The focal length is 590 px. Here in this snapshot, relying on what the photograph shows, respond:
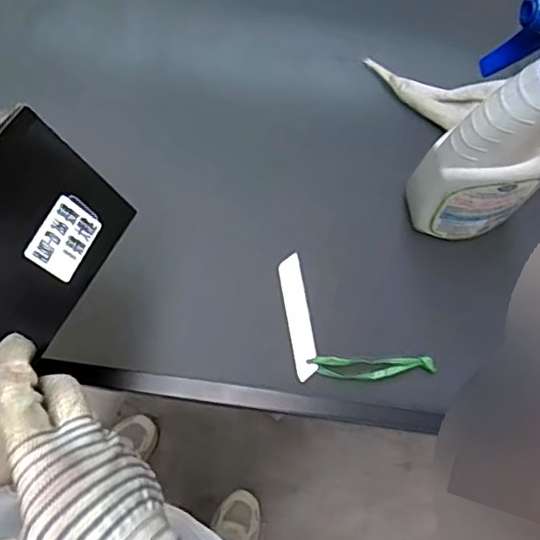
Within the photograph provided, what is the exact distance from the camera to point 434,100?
1.750ft

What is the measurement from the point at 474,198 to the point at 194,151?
0.964 feet

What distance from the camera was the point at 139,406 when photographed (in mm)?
1352

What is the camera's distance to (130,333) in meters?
0.563

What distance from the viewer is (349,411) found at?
495 mm

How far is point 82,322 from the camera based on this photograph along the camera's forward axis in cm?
55.1

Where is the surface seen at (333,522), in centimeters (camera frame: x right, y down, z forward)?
(13.6, 54.1, 127.5)

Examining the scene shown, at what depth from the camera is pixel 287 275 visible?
0.504m

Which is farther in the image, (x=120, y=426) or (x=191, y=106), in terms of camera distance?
(x=120, y=426)

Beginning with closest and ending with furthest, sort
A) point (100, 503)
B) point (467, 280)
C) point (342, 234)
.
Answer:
1. point (100, 503)
2. point (467, 280)
3. point (342, 234)

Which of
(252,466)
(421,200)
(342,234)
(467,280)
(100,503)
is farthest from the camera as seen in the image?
(252,466)

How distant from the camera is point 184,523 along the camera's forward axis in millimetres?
491

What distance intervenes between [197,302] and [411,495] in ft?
2.952

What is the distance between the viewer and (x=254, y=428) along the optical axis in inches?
49.49

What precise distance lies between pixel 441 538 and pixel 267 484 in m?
0.384

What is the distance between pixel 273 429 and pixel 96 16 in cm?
92.1

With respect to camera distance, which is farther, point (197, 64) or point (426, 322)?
point (197, 64)

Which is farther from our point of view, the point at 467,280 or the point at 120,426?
the point at 120,426

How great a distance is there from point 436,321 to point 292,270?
0.462 feet

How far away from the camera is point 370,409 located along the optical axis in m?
0.501

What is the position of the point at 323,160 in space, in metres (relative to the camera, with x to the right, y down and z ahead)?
(0.053, -0.109, 0.583)

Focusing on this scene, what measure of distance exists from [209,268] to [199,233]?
3.7 centimetres

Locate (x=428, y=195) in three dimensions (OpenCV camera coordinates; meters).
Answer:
(0.123, -0.058, 0.456)
